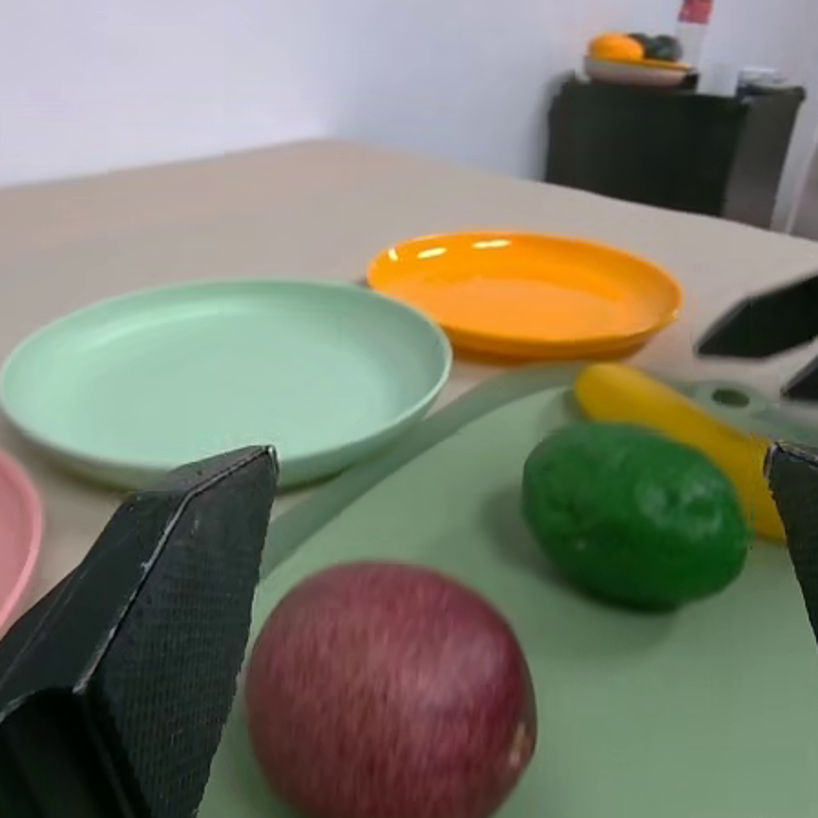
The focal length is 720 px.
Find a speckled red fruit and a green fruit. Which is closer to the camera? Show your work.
Speckled red fruit: pixel (391, 696), depth ≈ 13.5 cm
Green fruit: pixel (630, 512), depth ≈ 20.4 cm
Compare the depths: 13.5 < 20.4
Closer: speckled red fruit
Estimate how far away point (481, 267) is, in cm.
51.3
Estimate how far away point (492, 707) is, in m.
0.140
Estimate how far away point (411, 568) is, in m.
0.163
